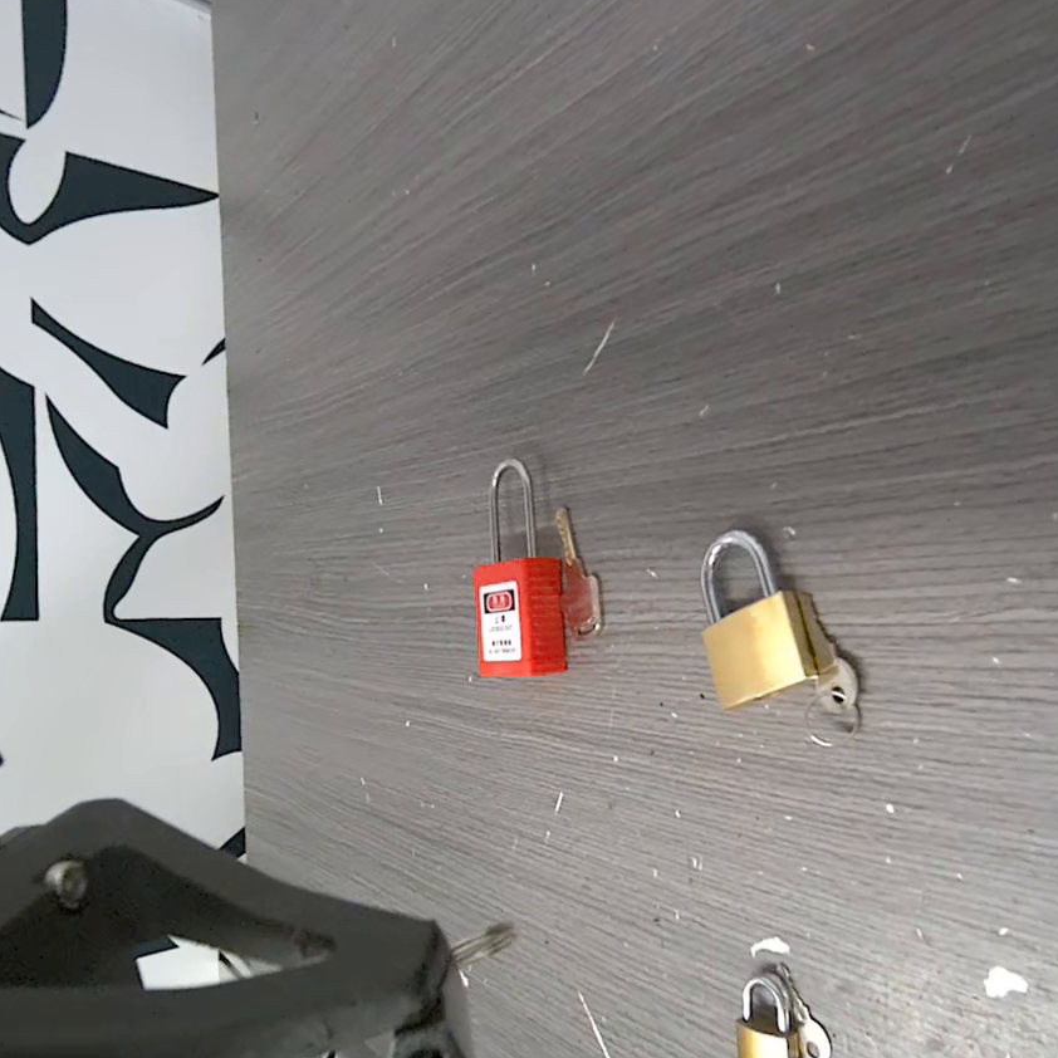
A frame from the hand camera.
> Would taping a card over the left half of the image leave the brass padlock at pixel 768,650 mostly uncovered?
yes
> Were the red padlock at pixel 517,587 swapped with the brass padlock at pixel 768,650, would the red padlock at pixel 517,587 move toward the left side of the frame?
no
